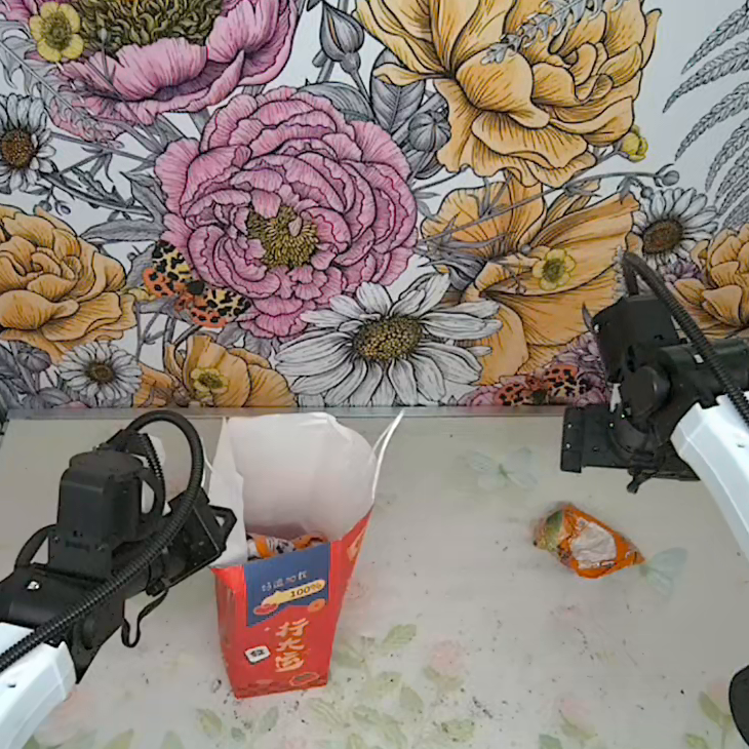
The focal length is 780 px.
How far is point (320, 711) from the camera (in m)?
0.923
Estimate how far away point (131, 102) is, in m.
0.908
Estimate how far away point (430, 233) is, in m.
1.044
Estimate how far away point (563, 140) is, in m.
0.946
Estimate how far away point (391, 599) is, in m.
1.030
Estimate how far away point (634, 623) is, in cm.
102.3
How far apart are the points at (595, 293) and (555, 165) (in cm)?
20.6
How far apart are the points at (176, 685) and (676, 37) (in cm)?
93.6
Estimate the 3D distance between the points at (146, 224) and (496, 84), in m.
0.467
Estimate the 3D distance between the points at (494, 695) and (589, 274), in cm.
58.9
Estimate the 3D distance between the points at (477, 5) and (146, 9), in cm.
35.6
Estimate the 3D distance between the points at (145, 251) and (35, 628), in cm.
67.1
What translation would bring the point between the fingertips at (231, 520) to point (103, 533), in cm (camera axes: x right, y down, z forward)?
-7.1, 0.0, -20.5
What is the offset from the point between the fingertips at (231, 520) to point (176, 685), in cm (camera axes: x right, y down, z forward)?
-8.5, 20.7, 14.7
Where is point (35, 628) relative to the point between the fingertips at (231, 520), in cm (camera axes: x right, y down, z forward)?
-9.9, 6.1, -26.6
